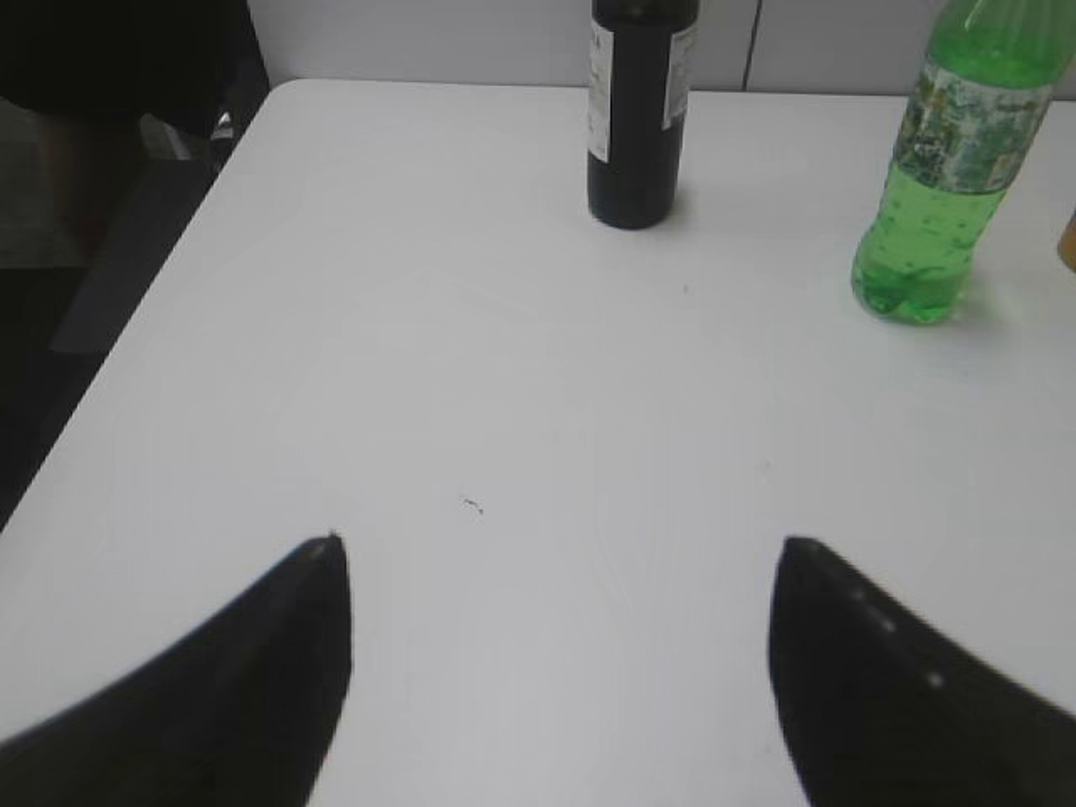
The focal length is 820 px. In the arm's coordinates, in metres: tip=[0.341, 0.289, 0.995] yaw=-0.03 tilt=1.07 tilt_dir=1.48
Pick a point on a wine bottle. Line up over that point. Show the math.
Wine bottle: at (641, 37)
Where the gripper would land: below the picture
Offset right in the picture ≈ 0.058 m
Offset up in the picture ≈ 0.363 m
Picture right, in the arm's axes = (cos(yaw), sin(yaw)) = (cos(-0.03), sin(-0.03)) = (1.000, -0.030)
Picture up, in the arm's axes = (-sin(yaw), cos(yaw)) = (0.030, 1.000)
Move = offset right * picture right + offset up * picture up = 0.058 * (1.000, -0.030) + 0.363 * (0.030, 1.000) = (0.069, 0.361) m
Goal = tip + move = (0.341, 0.289) + (0.069, 0.361) = (0.410, 0.650) m
Length of the move = sqrt(0.069^2 + 0.361^2) = 0.368 m
Lined up already (within 0.02 m)? 0.368 >= 0.02, so no
